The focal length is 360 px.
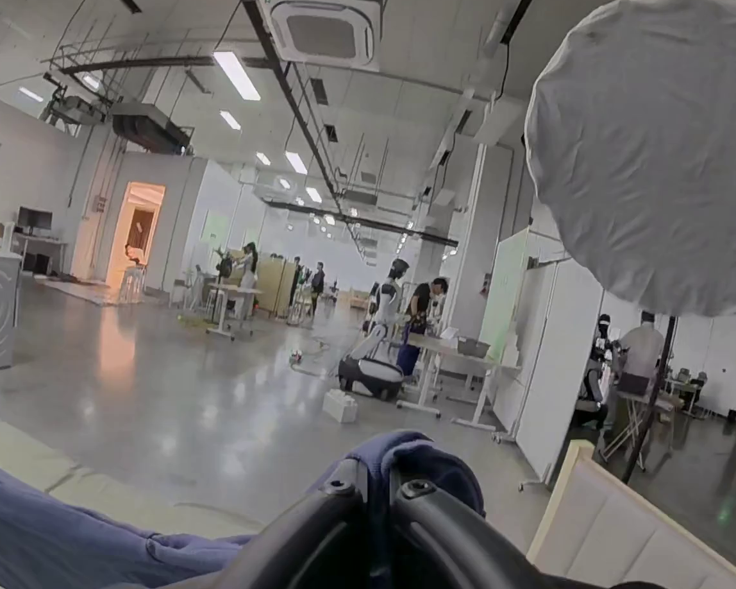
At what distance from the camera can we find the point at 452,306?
560.2 cm

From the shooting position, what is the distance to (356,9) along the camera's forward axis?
2.313 meters

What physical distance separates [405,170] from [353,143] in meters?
1.331

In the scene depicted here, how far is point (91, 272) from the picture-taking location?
20.276 ft

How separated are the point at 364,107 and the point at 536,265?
4.876 metres

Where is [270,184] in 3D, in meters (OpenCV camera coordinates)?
(-2.100, -2.377, 7.479)

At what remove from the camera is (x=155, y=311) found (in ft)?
18.134

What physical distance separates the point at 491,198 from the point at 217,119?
5810 millimetres

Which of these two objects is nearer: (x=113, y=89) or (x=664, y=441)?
(x=664, y=441)

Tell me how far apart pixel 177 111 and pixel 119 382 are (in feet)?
19.231

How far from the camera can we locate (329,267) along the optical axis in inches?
282.14

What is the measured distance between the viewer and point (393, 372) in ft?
12.738

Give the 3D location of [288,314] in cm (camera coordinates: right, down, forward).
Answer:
(-151.6, 38.0, 685.2)

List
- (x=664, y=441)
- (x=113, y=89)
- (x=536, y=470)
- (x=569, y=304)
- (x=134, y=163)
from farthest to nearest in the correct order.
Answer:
(x=134, y=163) > (x=113, y=89) > (x=664, y=441) > (x=569, y=304) > (x=536, y=470)

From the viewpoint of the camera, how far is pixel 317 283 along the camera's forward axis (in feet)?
22.739

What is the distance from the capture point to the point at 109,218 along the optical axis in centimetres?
629.7

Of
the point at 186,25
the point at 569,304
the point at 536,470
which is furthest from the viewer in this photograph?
the point at 186,25

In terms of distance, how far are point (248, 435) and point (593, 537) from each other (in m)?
2.220

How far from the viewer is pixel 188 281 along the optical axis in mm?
6499

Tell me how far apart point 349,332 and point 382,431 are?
4.047 m

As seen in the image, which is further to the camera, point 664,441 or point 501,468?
point 664,441

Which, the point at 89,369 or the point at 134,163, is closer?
the point at 89,369

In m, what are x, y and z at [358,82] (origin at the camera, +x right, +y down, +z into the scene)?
(-0.198, -3.919, 6.025)
